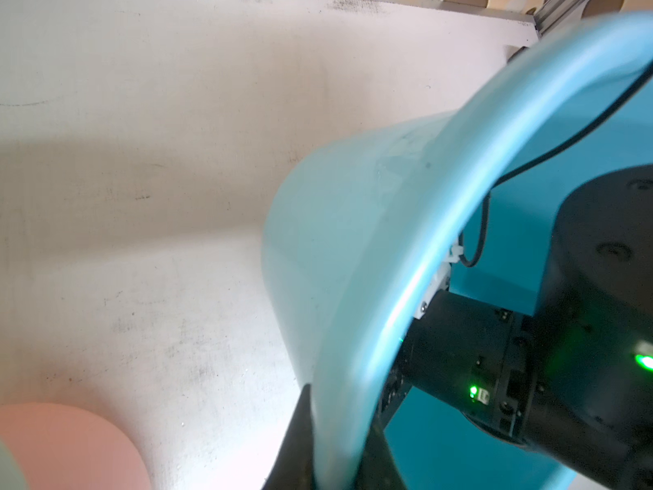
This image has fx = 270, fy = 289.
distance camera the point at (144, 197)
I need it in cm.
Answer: about 24.7 cm
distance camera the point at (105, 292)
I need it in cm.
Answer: about 22.7 cm
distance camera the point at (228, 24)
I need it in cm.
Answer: about 30.2 cm
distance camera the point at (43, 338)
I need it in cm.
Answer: about 21.1 cm
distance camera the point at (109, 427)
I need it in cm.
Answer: about 20.4 cm
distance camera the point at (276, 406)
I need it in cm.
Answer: about 24.8 cm
